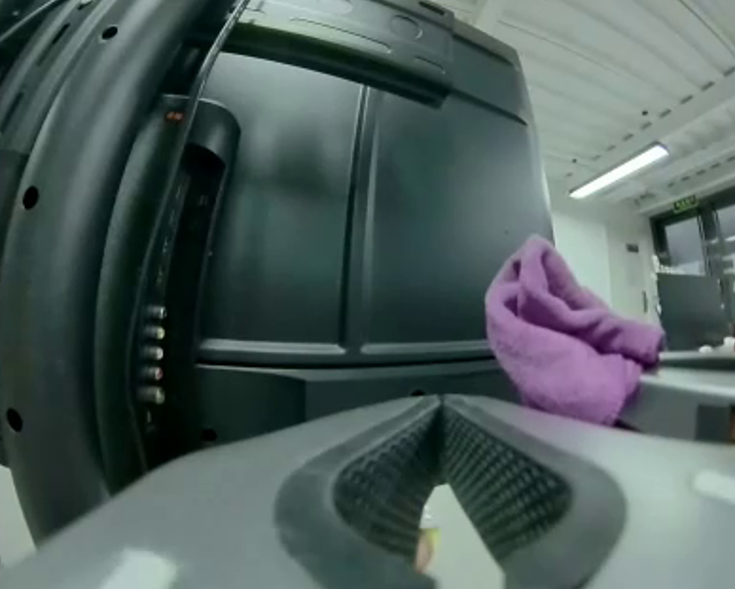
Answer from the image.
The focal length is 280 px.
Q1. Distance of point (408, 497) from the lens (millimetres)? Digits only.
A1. 92

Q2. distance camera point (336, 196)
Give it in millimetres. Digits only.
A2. 254

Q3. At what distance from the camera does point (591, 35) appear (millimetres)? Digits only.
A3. 932

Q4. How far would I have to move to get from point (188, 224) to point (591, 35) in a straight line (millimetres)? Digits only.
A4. 2162

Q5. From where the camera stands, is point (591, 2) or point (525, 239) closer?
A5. point (525, 239)

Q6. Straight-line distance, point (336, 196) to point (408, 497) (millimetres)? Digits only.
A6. 231

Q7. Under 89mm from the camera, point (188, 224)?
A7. No.

